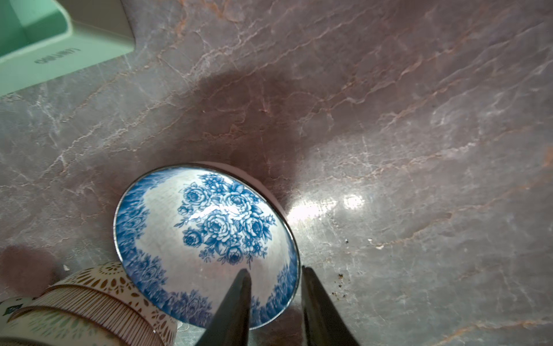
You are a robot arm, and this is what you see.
required lateral move for the blue-white rose bowl at pixel (x=206, y=233) ... Left.
the blue-white rose bowl at pixel (x=206, y=233) forward separation from the fingertips along the tool axis ... 6 centimetres.
